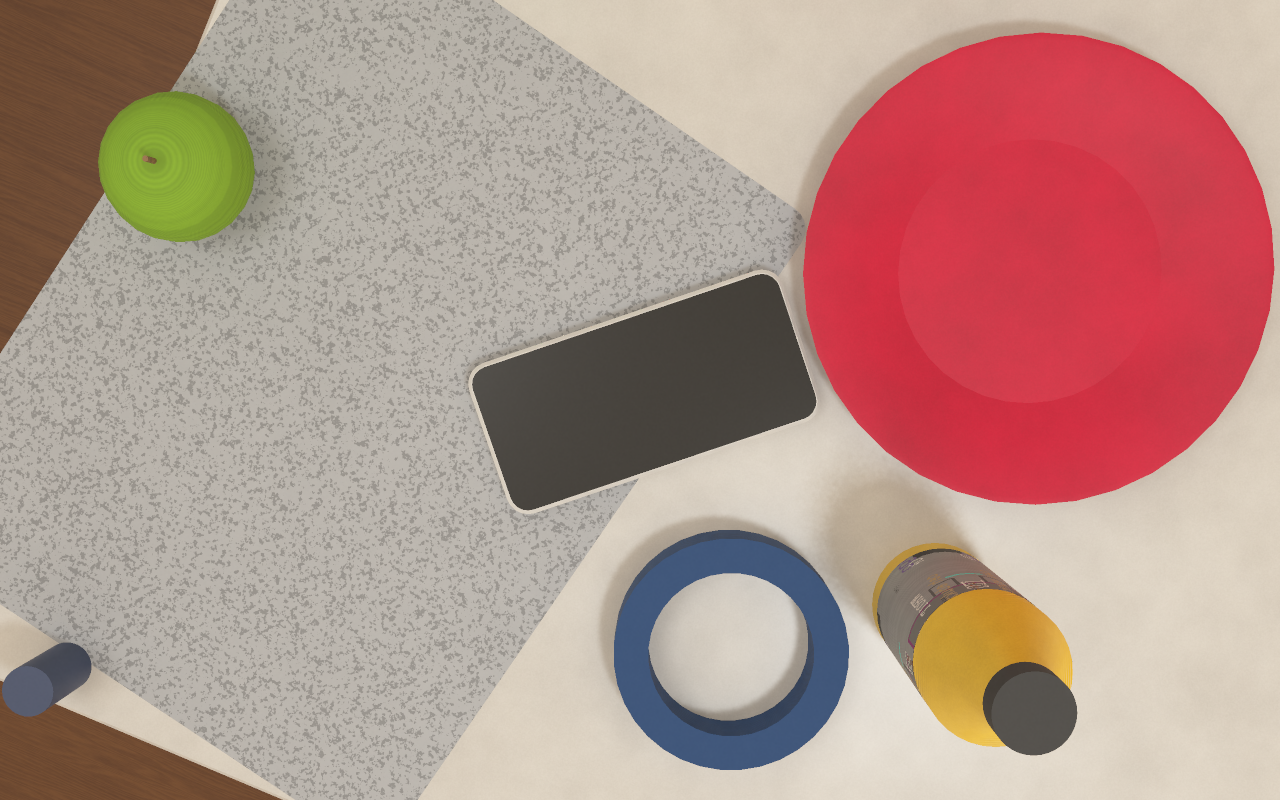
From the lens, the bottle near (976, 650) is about 523 millimetres away.
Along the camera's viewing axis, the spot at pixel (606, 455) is 653 millimetres out.
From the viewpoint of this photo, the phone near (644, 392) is 651 millimetres away.
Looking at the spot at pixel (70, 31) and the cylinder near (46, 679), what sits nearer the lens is the cylinder near (46, 679).
